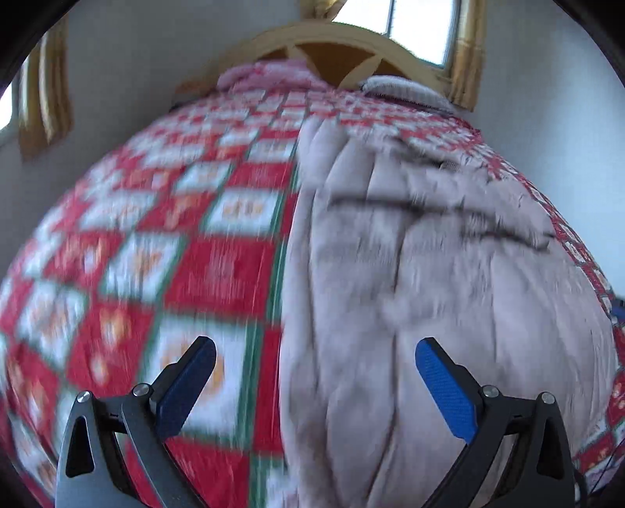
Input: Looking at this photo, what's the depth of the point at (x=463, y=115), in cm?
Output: 137.6cm
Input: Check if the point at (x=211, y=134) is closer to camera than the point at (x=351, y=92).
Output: yes
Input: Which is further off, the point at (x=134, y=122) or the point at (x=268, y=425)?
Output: the point at (x=134, y=122)
